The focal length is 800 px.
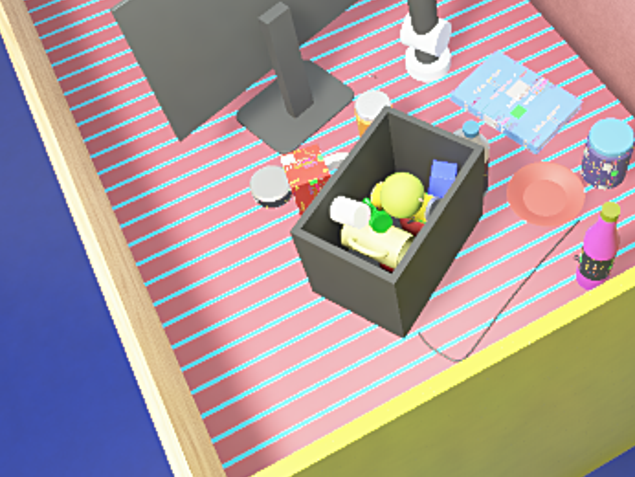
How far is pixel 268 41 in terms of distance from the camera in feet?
5.001

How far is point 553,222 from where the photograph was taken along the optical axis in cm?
146.9

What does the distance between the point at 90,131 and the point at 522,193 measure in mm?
928

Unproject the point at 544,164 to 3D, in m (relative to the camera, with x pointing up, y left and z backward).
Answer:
(0.149, -0.450, -1.537)

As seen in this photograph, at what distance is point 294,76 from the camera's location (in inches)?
63.73

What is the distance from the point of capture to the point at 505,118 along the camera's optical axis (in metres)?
1.602

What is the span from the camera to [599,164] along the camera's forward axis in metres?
1.440

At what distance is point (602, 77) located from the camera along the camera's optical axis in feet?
5.854

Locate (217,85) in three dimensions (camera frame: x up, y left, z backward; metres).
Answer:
(0.286, 0.180, -1.521)

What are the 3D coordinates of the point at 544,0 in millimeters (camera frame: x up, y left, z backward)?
(580, -552, -1887)

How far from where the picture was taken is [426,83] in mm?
1712

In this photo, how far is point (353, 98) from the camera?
5.620ft

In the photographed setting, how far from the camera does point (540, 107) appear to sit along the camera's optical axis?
5.257ft
